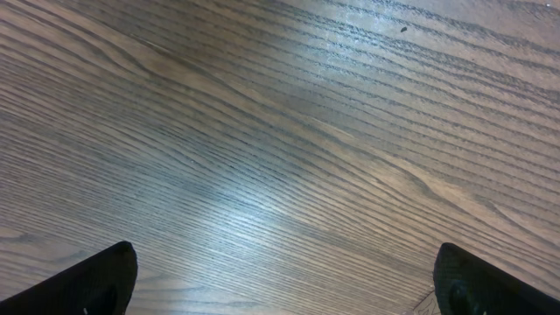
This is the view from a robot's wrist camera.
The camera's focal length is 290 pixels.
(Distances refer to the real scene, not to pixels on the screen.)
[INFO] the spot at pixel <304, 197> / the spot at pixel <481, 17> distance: 0.15 m
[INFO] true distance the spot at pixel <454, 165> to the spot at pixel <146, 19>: 0.21 m
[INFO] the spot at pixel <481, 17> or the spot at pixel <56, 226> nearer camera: the spot at pixel <481, 17>
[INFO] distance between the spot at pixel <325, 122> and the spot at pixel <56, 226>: 0.20 m
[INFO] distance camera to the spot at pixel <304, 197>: 0.20 m
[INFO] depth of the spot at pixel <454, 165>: 0.19 m
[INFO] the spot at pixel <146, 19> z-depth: 0.15 m
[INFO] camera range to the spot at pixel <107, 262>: 0.08 m
